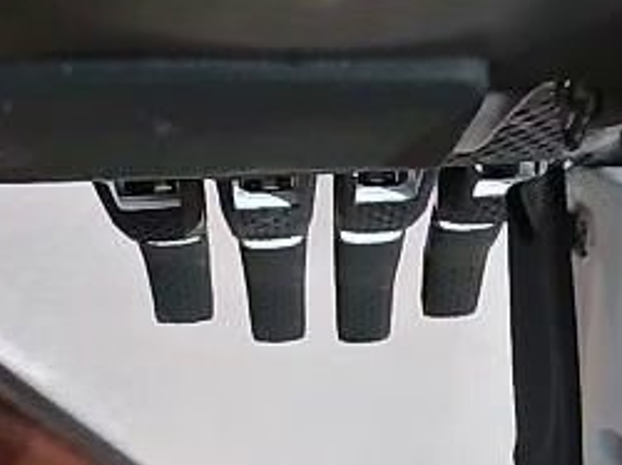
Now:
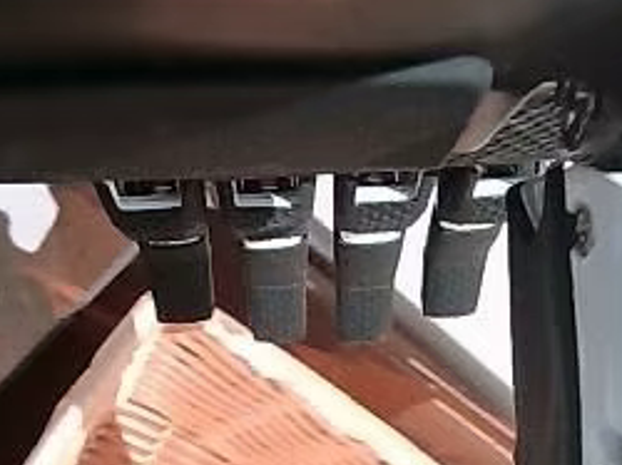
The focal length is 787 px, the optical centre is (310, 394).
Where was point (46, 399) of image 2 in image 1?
out of view
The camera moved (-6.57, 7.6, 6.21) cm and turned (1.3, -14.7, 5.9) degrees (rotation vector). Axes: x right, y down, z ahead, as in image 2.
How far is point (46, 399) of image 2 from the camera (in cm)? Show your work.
In image 1: out of view, so can't triangulate
Depth ~ 36.2 cm
